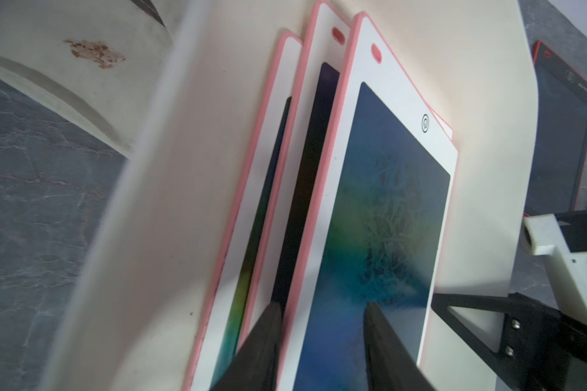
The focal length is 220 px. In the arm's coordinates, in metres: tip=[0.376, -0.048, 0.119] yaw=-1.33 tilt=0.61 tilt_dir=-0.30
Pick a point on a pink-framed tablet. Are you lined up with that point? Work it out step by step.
Pink-framed tablet: pixel (369, 254)
Where the gripper would land, going straight down: (313, 310)
Gap right in the image ≈ 0.039 m
Gap up in the image ≈ 0.018 m
Image right, in the arm's axes = (cos(yaw), sin(yaw)) = (cos(-1.33), sin(-1.33)) = (0.238, -0.971)
Image up, in the arm's axes = (-sin(yaw), cos(yaw)) = (0.971, 0.238)
Move = gap right × image right + gap up × image up = 0.039 × (0.238, -0.971) + 0.018 × (0.971, 0.238) = (0.027, -0.034) m
New position = tip + move = (0.376, -0.048) + (0.027, -0.034) = (0.403, -0.082) m
Distance to move = √(0.027² + (-0.034)²) = 0.043 m
Lined up (within 0.02 m)? 0.043 ≥ 0.02, so no
